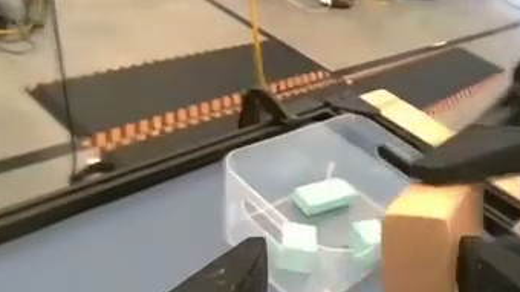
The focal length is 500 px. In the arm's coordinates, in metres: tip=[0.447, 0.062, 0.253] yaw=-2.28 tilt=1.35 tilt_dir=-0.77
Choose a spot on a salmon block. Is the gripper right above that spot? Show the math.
Salmon block: pixel (433, 265)
Going straight down, the gripper lands: below the picture
Gap right in the picture ~ 0.015 m
Gap up in the picture ~ 0.001 m
Picture right, in the arm's axes = (cos(yaw), sin(yaw)) = (cos(-2.28), sin(-2.28)) = (-0.651, -0.759)
Picture up, in the arm's axes = (-sin(yaw), cos(yaw)) = (0.759, -0.651)
Move = gap right * picture right + gap up * picture up = 0.015 * (-0.651, -0.759) + 0.001 * (0.759, -0.651) = (-0.009, -0.012) m
Goal = tip + move = (0.447, 0.062) + (-0.009, -0.012) = (0.438, 0.050) m
Distance to move = sqrt((-0.009)**2 + (-0.012)**2) = 0.015 m
Lined up (within 0.02 m)? 0.015 < 0.02, so yes
